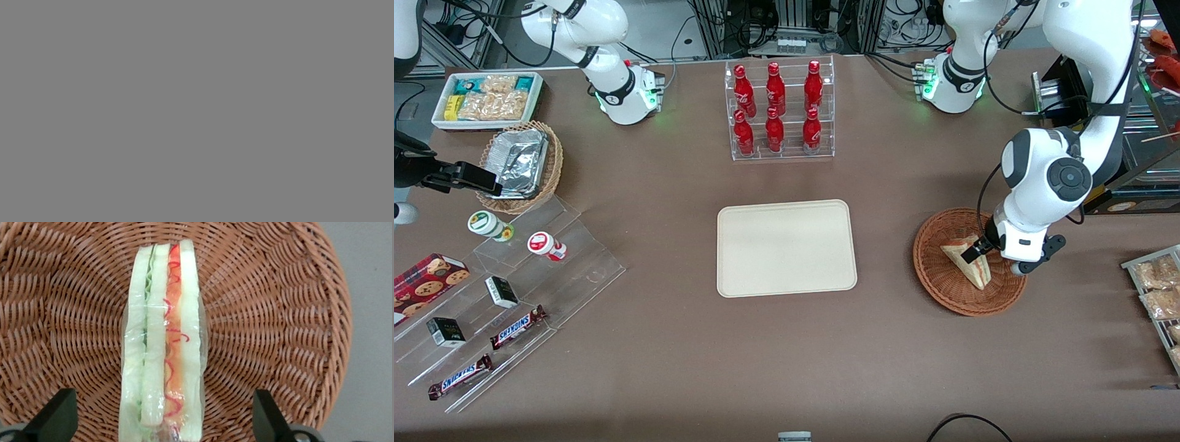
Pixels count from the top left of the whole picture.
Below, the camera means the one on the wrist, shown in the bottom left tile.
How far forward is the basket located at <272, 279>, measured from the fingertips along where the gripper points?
11.5 cm
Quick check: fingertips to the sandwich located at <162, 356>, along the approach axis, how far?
2.1 cm
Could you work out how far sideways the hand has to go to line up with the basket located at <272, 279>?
right: 8.7 cm
